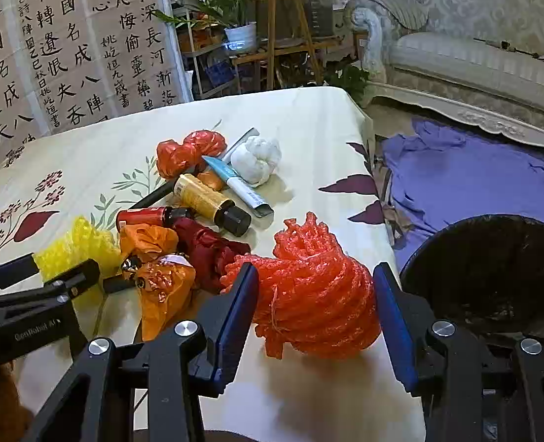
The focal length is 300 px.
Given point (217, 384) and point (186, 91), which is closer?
point (217, 384)

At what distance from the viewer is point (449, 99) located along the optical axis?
4.278 feet

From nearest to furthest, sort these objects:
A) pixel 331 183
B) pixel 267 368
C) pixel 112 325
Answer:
pixel 267 368 → pixel 112 325 → pixel 331 183

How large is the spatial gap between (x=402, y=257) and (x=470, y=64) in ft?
3.386

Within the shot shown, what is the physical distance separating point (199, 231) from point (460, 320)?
34.4 centimetres

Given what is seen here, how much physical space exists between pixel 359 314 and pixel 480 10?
2188 mm

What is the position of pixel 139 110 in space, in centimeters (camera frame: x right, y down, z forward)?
(-56.0, -43.7, 111.5)

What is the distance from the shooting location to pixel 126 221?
0.782 feet

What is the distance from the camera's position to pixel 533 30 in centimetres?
105.4

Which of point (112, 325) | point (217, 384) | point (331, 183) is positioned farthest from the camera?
point (331, 183)

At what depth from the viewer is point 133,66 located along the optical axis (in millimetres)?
1004

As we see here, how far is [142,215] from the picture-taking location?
23.9 cm

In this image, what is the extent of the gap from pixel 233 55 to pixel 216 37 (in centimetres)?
26.3

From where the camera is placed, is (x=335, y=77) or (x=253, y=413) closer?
(x=253, y=413)

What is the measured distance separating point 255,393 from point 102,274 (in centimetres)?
14.0

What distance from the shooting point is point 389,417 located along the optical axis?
12.2 centimetres

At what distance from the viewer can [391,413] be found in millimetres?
123

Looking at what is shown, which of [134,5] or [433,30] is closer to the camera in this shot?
[134,5]

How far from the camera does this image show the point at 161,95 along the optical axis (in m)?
1.157

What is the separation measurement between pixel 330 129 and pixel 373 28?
4.867 ft

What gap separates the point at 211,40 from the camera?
1.373 m

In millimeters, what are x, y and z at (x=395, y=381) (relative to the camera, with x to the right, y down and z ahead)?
(61, 86, 135)

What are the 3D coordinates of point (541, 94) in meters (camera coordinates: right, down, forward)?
(1.226, -0.567, 0.898)
